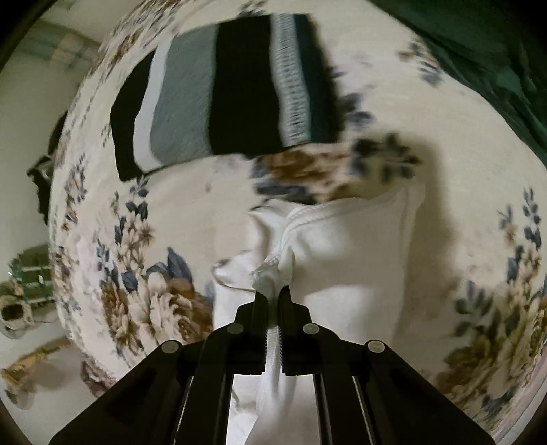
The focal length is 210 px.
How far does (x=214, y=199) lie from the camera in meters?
0.231

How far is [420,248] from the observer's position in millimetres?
169

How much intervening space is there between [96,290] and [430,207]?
567 mm

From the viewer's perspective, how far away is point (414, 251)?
6.73 inches

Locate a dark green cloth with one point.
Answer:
(479,38)

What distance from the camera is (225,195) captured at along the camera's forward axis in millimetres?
227

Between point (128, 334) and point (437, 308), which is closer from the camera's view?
point (437, 308)

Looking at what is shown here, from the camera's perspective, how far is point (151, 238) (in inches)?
10.15

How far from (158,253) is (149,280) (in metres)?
0.046

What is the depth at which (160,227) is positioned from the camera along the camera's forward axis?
0.829 ft

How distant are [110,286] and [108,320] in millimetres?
91

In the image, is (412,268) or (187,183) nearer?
(412,268)

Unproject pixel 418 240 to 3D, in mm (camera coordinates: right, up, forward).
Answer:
(149, -8, 170)

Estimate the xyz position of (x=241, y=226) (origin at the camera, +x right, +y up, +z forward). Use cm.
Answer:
(-3.0, 0.6, 22.1)

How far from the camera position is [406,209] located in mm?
171

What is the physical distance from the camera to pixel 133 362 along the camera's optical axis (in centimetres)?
29.2

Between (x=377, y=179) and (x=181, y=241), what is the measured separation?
9.19 inches
